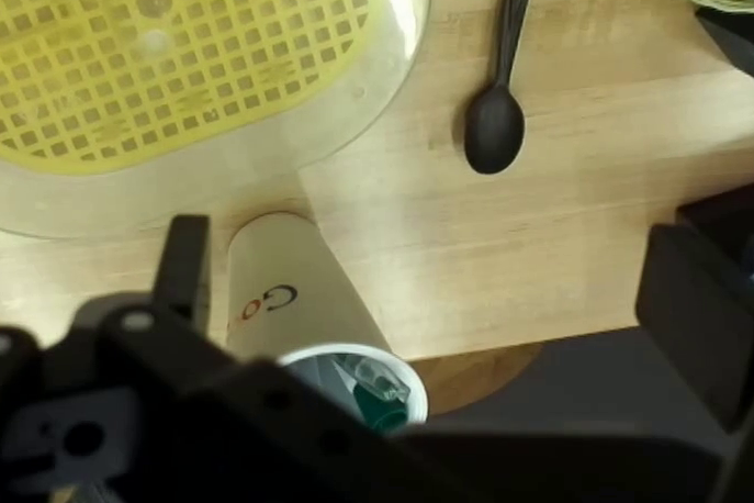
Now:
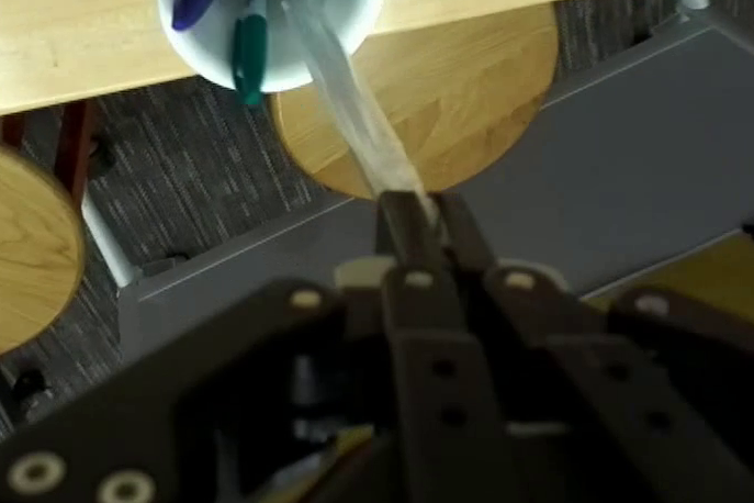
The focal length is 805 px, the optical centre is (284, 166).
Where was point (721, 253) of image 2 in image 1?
hidden
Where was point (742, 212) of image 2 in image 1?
hidden
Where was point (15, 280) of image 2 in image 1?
hidden
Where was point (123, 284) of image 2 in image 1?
hidden
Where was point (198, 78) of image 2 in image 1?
hidden
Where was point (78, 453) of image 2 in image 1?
on the gripper
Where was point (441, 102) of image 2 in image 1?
hidden
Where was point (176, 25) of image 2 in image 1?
hidden
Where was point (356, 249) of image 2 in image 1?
hidden
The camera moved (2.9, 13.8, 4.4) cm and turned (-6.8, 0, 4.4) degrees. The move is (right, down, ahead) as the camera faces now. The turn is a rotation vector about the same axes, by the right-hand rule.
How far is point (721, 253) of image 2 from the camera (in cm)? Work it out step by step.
Same point in image 1: hidden, so can't triangulate
Depth ~ 106.6 cm
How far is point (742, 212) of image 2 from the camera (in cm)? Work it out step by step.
Same point in image 1: hidden, so can't triangulate
Depth ~ 110.3 cm
